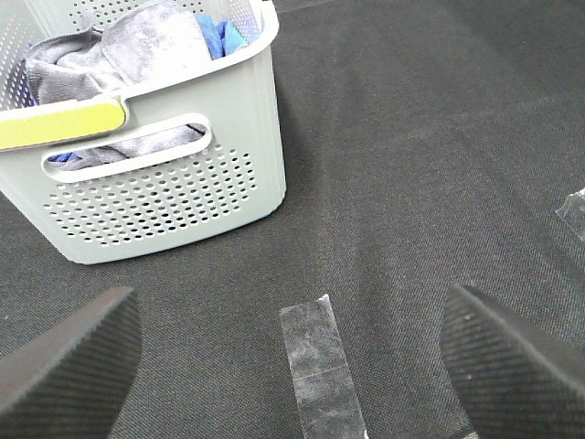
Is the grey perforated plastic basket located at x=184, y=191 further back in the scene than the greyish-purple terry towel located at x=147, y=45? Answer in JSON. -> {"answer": false}
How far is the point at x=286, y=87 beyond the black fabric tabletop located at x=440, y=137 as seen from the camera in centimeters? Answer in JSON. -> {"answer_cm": 8.8}
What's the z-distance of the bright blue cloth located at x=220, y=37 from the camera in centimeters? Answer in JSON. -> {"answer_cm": 56.6}
